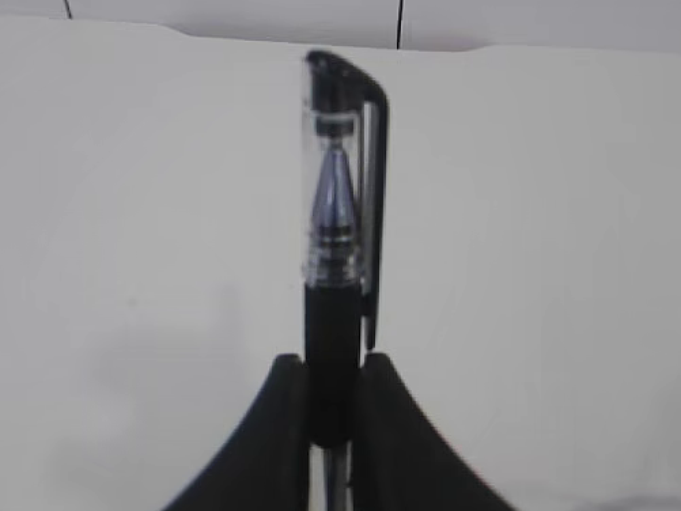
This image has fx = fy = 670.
Please tell me the depth of the surface at 82,305 as seen from the camera.
a) 49 cm
b) 207 cm
c) 101 cm
=> a
Could you estimate how far the surface at 571,237 is from the camera?
a) 78 cm
b) 158 cm
c) 111 cm
d) 55 cm
=> d
How far is the surface at 298,445 located from the surface at 590,496?
a) 36 cm
b) 19 cm
c) 26 cm
=> a
The surface at 264,199: less than 30 cm from camera?
a) No
b) Yes
=> a
Between the surface at 82,305 and the surface at 277,345, what's the distance?
a) 7 cm
b) 15 cm
c) 65 cm
d) 31 cm
=> b
Compared with the surface at 298,445, is the surface at 277,345 farther from the camera?
a) No
b) Yes
=> b
Tell me the distance from the viewpoint to the surface at 524,328.
a) 117 cm
b) 48 cm
c) 75 cm
d) 182 cm
=> b
